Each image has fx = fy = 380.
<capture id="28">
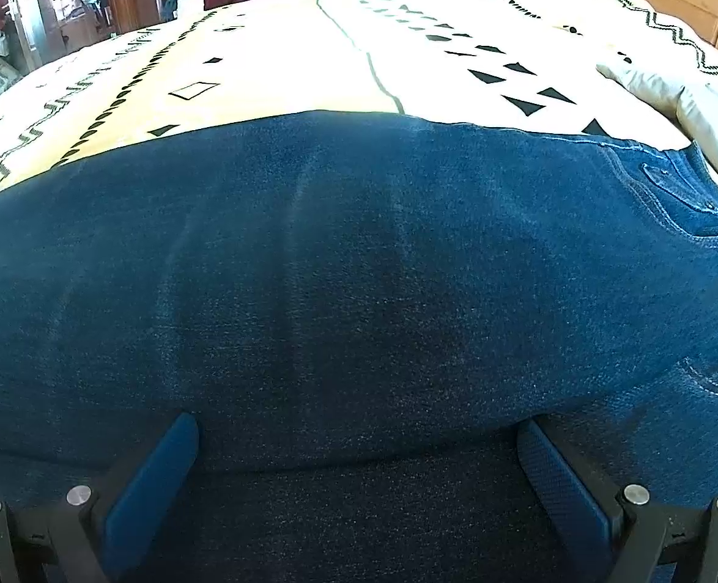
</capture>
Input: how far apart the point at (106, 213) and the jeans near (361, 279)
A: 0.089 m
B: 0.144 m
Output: B
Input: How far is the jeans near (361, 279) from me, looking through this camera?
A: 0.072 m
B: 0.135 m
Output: B
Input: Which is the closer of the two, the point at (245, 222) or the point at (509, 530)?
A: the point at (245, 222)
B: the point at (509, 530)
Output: B
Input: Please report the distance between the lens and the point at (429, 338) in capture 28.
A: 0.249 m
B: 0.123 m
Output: B
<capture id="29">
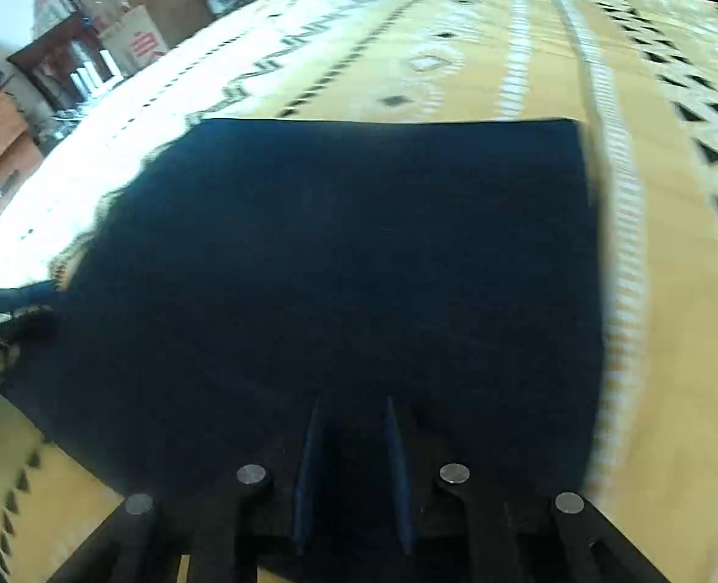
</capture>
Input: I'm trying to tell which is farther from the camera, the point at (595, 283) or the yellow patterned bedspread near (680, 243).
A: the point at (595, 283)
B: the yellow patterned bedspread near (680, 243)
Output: B
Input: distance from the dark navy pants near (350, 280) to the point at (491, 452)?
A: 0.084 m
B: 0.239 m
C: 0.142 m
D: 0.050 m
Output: A
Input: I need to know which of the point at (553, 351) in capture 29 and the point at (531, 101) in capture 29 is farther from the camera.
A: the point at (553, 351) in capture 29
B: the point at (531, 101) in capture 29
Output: B
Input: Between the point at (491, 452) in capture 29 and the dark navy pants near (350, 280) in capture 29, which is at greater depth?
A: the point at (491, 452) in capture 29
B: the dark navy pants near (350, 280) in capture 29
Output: B
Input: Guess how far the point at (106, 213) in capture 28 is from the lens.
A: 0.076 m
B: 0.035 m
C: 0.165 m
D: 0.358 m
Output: C
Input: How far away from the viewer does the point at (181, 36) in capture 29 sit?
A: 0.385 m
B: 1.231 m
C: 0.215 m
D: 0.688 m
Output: B
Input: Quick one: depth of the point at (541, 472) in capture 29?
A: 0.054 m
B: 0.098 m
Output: B
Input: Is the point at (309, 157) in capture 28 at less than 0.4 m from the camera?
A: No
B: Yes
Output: B
